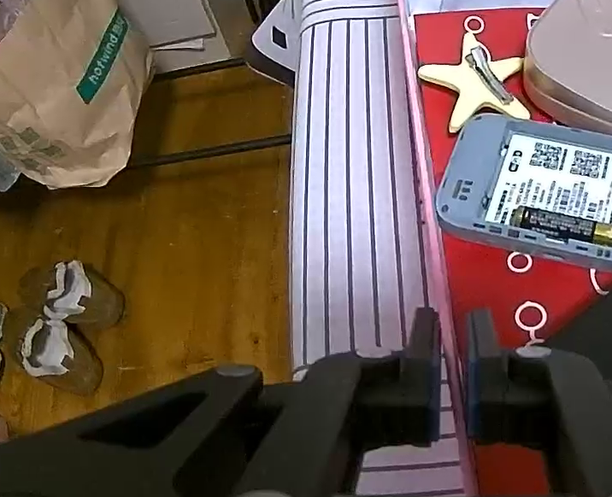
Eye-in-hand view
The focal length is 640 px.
**depth from camera for the spot at pixel [266, 160]
(1) 70.1 in
(2) 46.6 in**
(2) 46.6 in

**For this image, determine the depth of the spot at pixel [547, 14].
(1) 10.4 in
(2) 17.3 in**
(1) 10.4 in

**So which is further, the spot at pixel [306, 8] or the spot at pixel [214, 178]?
(1) the spot at pixel [214, 178]
(2) the spot at pixel [306, 8]**
(1) the spot at pixel [214, 178]

